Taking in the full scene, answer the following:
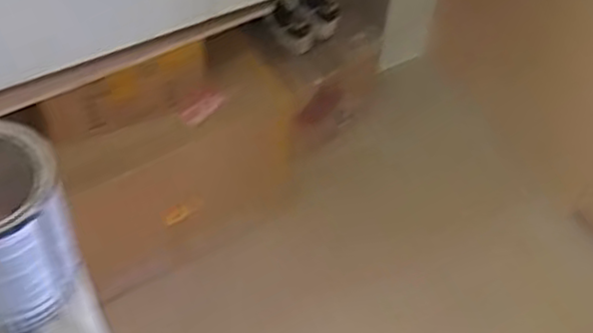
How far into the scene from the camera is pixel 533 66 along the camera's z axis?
5.550 ft

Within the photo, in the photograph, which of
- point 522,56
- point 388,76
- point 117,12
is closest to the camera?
point 117,12

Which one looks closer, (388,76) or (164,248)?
(164,248)

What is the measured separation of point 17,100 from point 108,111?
0.199 metres

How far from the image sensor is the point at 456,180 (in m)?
1.733

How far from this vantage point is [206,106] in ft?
4.164

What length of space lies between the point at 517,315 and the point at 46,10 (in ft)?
3.608

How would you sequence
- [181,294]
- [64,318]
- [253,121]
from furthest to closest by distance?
[181,294] > [253,121] > [64,318]

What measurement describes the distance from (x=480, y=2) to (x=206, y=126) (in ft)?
2.683

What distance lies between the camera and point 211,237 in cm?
149.2

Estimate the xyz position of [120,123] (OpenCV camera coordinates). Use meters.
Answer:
(-0.303, -0.075, 1.217)

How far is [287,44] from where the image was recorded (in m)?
1.509

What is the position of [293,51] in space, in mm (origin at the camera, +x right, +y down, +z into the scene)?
(-8, -244, 1522)

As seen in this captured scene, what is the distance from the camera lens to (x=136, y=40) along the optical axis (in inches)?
41.67

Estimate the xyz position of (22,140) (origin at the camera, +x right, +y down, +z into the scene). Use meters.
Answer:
(-0.310, -0.030, 0.794)

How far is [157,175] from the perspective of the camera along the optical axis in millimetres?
1206

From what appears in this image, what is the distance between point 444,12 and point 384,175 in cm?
42.1

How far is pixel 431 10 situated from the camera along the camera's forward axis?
69.03 inches

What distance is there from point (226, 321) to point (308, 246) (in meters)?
0.232

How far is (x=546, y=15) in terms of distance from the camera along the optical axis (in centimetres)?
166.5

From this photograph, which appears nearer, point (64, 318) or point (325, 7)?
point (64, 318)

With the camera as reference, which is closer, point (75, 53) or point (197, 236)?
point (75, 53)

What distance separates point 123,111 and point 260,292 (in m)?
0.492
